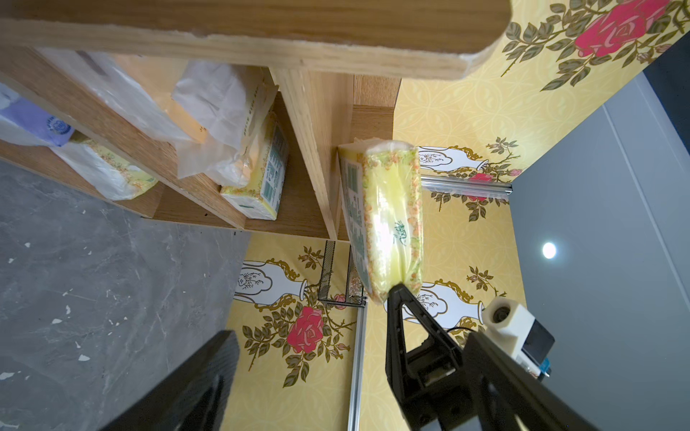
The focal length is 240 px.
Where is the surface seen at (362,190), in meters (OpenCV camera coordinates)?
(0.012, -0.013, 0.188)

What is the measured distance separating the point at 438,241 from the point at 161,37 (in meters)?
0.911

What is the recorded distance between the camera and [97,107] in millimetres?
160

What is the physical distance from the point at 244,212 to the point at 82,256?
205mm

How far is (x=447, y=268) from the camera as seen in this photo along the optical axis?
84.8 cm

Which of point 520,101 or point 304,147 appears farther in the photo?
point 520,101

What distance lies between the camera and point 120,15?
0.291 ft

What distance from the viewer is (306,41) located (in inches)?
3.29

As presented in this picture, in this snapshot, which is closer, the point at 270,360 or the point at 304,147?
the point at 304,147

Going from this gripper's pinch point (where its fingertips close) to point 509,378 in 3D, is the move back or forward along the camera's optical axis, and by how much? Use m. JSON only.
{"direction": "back", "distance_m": 0.026}

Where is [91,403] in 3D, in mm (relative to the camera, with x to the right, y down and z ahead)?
(-363, 260, 342)

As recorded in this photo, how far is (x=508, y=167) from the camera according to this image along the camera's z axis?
0.867m

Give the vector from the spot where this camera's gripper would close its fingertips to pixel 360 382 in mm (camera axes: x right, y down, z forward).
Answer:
(39, 415, 595)

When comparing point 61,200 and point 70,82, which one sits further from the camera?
point 61,200

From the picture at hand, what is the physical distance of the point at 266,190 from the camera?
1.054 feet

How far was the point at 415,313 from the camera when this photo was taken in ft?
0.696

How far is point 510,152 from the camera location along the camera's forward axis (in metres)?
0.798

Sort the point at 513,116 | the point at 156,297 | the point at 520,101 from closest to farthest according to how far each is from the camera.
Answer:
the point at 156,297
the point at 520,101
the point at 513,116

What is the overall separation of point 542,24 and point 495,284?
0.694 m

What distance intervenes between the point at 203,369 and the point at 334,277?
760 millimetres

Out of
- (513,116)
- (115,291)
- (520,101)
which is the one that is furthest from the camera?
(513,116)

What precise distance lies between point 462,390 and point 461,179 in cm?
89.0

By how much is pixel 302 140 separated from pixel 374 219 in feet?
0.279

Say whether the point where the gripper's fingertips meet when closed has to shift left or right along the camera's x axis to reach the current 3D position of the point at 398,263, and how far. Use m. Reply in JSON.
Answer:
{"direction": "right", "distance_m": 0.045}

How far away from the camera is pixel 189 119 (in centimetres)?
17.9

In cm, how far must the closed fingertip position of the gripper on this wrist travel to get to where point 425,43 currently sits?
10.8

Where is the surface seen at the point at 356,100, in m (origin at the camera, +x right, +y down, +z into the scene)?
(0.018, -0.186, 0.442)
